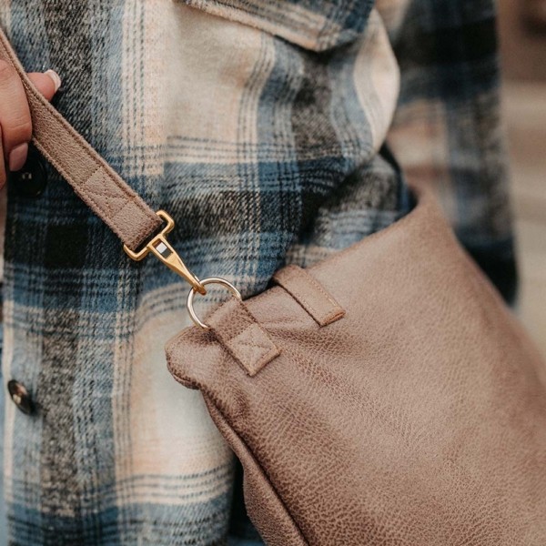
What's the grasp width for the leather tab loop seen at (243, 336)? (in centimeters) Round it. 2 cm
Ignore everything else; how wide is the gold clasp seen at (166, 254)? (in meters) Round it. 0.02 m
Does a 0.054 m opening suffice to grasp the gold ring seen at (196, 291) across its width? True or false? true
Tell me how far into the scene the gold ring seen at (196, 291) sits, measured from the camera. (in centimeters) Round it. 40 cm
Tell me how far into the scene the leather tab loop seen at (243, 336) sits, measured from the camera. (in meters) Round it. 0.39 m
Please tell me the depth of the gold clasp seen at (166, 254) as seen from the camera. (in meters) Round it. 0.40 m
